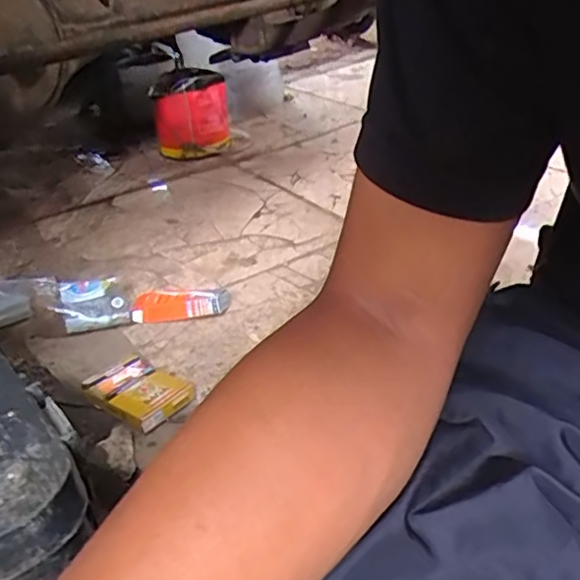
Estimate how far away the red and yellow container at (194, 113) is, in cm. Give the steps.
Opposite edges: (187, 67), (187, 159)
Actual size ≈ 19.1 cm
Size in pixels = 159 - 67 = 92 px
Focal length ≈ 610 px
Distance from the camera = focal length * actual size / size in pixels = 610 * 19.1 / 92 = 126.6 cm
